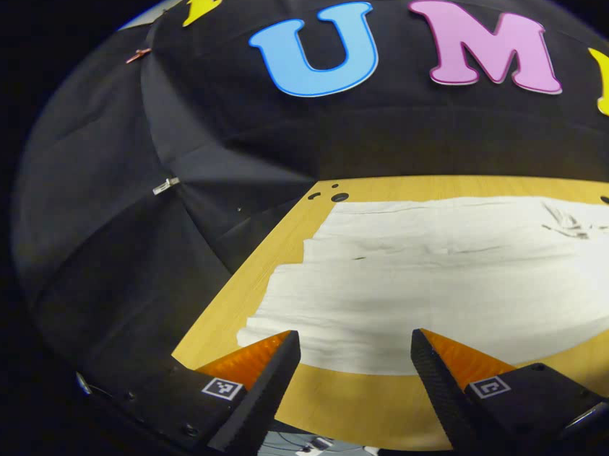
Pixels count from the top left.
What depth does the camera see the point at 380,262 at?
About 40.0 centimeters from the camera.
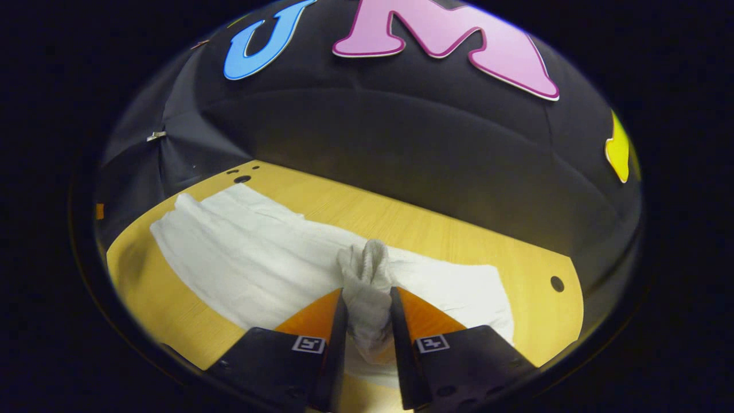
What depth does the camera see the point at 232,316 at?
About 13.3 centimeters from the camera.
